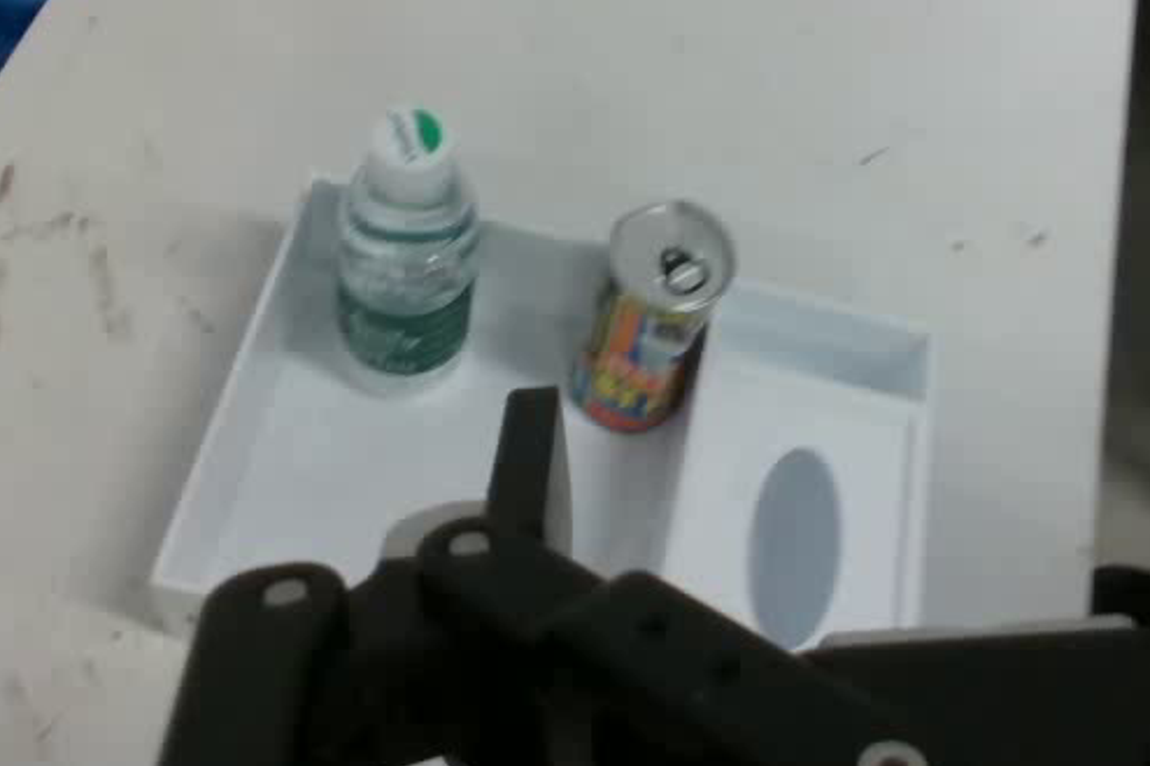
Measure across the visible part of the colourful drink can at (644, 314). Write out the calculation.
True size ~ 4.6 cm
Edge pixels: (601, 303), (705, 331)
Apparent size = sqrt((705 - 601)**2 + (331 - 303)**2) = 108 px
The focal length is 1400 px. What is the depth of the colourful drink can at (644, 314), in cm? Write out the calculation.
Depth = focal length * true size / apparent size = 1400 * 4.6 / 108 = 59.6 cm
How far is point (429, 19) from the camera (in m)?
0.79
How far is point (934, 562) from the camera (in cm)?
68.7
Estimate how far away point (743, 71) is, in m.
0.81
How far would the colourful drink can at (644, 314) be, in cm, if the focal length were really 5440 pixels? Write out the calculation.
Depth = focal length * true size / apparent size = 5440 * 4.6 / 108 = 231.7 cm
